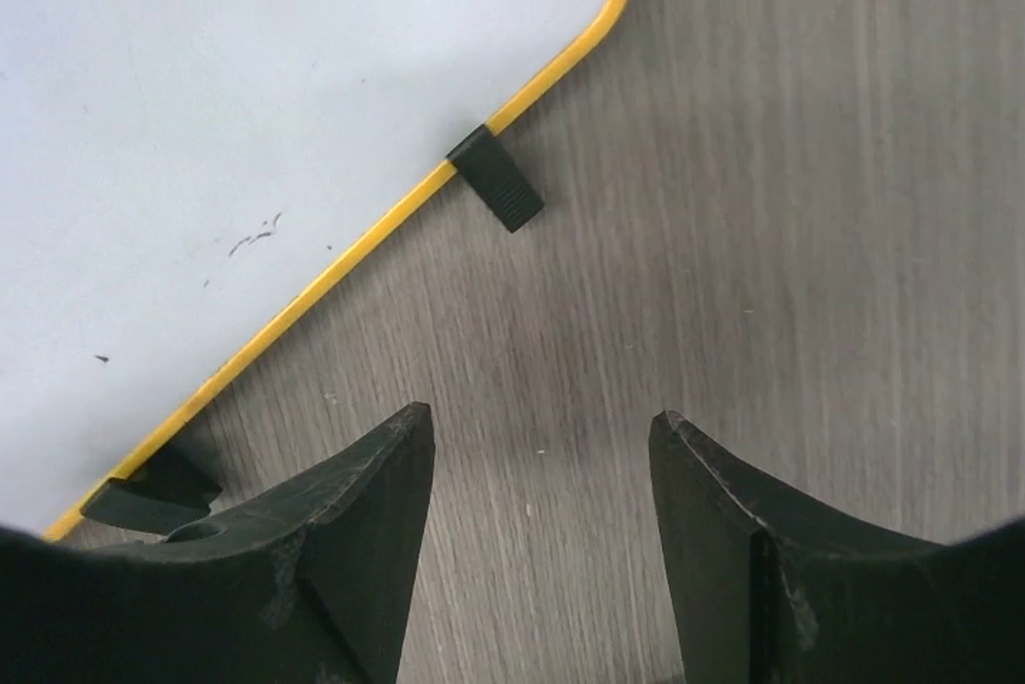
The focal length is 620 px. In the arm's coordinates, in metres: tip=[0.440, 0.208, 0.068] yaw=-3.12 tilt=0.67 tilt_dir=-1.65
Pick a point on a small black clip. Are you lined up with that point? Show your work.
Small black clip: pixel (481, 160)
Going straight down, the gripper lands at: (529, 371)
Error right in the picture ≈ -0.013 m
Error up in the picture ≈ 0.064 m
Picture right, in the arm's axes = (cos(yaw), sin(yaw)) = (cos(-3.12), sin(-3.12)) = (-1.000, -0.022)
Picture up, in the arm's axes = (-sin(yaw), cos(yaw)) = (0.022, -1.000)
Move = error right · picture right + error up · picture up = -0.013 · (-1.000, -0.022) + 0.064 · (0.022, -1.000) = (0.014, -0.064) m
Goal = tip + move = (0.440, 0.208) + (0.014, -0.064) = (0.454, 0.144) m
Distance to move = √(0.014² + (-0.064)²) = 0.066 m
Lined up (within 0.02 m)? 0.066 ≥ 0.02, so no
